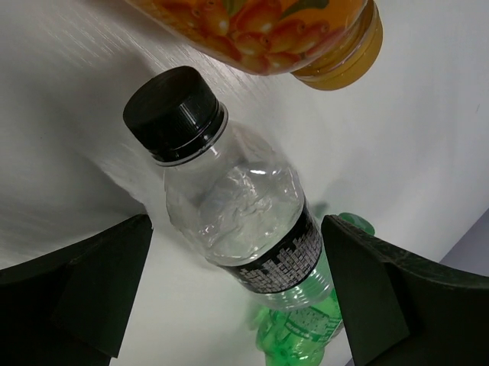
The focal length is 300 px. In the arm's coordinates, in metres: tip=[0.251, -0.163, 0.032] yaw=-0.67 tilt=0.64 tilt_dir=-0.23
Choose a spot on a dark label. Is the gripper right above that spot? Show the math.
Dark label: pixel (291, 261)
Spot straight below the gripper: (234, 219)
Error right in the image ≈ 0.010 m
Error up in the image ≈ -0.008 m
Image right, in the arm's axes = (cos(yaw), sin(yaw)) = (cos(-0.67), sin(-0.67)) = (0.784, -0.621)
Image up, in the arm's axes = (-sin(yaw), cos(yaw)) = (0.621, 0.784)
Move = error right × image right + error up × image up = 0.010 × (0.784, -0.621) + (-0.008) × (0.621, 0.784) = (0.003, -0.012) m
Goal = tip + move = (0.251, -0.163) + (0.003, -0.012) = (0.254, -0.175) m
Distance to move = √(0.003² + (-0.012)²) = 0.012 m
Lined up (within 0.02 m)? 0.012 < 0.02, so yes
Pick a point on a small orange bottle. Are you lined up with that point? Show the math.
Small orange bottle: pixel (231, 30)
Spot straight below the gripper: (234, 219)
Error right in the image ≈ -0.012 m
Error up in the image ≈ 0.089 m
Image right, in the arm's axes = (cos(yaw), sin(yaw)) = (cos(-0.67), sin(-0.67)) = (0.784, -0.621)
Image up, in the arm's axes = (-sin(yaw), cos(yaw)) = (0.621, 0.784)
Move = error right × image right + error up × image up = -0.012 × (0.784, -0.621) + 0.089 × (0.621, 0.784) = (0.046, 0.077) m
Goal = tip + move = (0.251, -0.163) + (0.046, 0.077) = (0.297, -0.086) m
Distance to move = √(0.046² + 0.077²) = 0.090 m
Lined up (within 0.02 m)? 0.090 ≥ 0.02, so no
